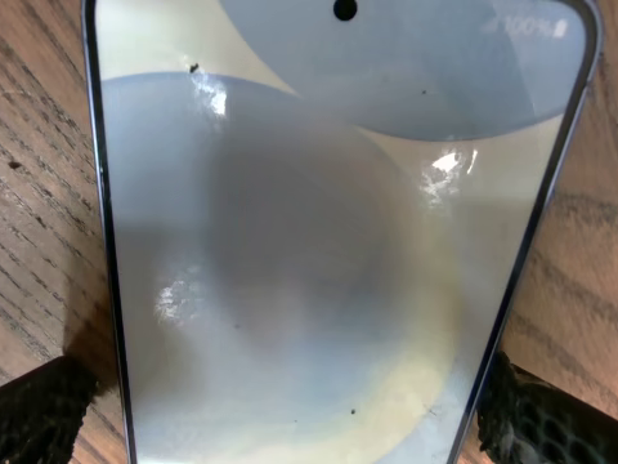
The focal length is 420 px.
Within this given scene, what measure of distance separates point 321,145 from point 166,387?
64 mm

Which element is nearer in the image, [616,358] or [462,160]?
[462,160]

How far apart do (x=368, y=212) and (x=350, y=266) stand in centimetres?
1.2

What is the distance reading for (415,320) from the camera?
3.53 inches

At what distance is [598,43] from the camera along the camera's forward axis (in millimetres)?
72

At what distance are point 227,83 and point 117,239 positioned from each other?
3.7 centimetres

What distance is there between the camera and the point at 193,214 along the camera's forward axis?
7.8 cm

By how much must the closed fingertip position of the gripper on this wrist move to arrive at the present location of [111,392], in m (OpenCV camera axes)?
(-0.041, 0.004, 0.002)

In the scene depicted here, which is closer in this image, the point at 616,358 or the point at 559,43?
the point at 559,43

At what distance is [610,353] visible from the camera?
0.325 ft

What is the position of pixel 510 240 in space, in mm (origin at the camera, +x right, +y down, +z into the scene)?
(40, 2, 85)

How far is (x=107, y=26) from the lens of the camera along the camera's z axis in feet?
0.218

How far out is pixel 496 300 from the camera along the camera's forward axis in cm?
9.0

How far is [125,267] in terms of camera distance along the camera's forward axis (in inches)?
3.24

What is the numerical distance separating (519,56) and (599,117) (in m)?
0.020

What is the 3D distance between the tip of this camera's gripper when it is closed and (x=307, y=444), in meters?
0.019

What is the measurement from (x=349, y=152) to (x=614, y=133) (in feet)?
0.160

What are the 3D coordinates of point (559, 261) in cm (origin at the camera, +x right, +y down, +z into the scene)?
(5.2, 0.6, 8.9)

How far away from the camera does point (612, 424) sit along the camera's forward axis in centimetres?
6.8

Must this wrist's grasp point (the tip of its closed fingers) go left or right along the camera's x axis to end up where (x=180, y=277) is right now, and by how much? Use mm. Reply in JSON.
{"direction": "left", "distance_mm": 20}

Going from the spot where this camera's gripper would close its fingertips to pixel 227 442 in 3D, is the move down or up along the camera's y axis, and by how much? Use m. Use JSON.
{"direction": "down", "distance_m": 0.017}

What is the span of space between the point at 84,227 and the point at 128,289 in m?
0.015

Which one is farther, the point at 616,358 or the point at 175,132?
the point at 616,358

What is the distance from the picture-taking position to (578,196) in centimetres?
8.3

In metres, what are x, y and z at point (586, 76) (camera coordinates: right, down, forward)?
(0.048, -0.027, 0.074)
